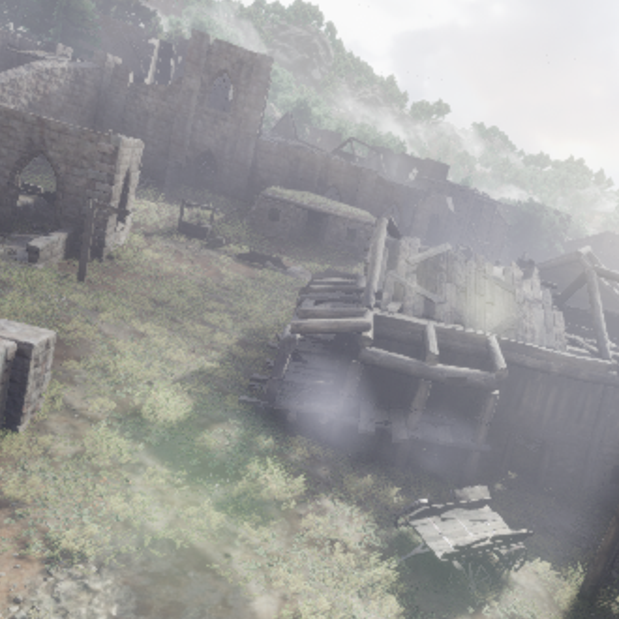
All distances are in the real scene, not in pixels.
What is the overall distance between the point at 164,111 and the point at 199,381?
34185 mm

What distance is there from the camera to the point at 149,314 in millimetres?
25858

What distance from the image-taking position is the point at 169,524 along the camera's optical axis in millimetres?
13799

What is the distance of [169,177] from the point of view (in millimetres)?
46188

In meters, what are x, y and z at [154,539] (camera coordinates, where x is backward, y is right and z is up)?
(-13.21, -3.15, -4.89)

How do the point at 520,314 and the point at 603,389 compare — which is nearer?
the point at 603,389

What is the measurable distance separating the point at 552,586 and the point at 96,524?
11145 mm

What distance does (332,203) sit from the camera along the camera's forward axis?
4404 centimetres

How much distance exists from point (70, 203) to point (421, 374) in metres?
19.3

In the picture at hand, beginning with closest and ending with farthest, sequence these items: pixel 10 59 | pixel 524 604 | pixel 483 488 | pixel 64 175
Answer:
pixel 524 604
pixel 483 488
pixel 64 175
pixel 10 59

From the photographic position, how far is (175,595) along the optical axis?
38.9 ft

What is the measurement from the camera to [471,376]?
18483 mm

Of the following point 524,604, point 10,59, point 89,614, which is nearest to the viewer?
point 89,614

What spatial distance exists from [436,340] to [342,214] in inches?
970

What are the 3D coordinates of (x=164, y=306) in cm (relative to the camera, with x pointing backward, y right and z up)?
(-2694, -585, 2)

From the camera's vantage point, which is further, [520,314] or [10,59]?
[10,59]

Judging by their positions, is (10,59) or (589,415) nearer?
(589,415)

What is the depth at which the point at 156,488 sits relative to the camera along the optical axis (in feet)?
48.9

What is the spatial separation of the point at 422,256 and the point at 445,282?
1.56 m

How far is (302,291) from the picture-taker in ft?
83.4

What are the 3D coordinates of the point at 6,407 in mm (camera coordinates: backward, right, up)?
(-15407, -6842, -2365)

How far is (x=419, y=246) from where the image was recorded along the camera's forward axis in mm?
24205

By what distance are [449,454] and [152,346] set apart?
1110cm
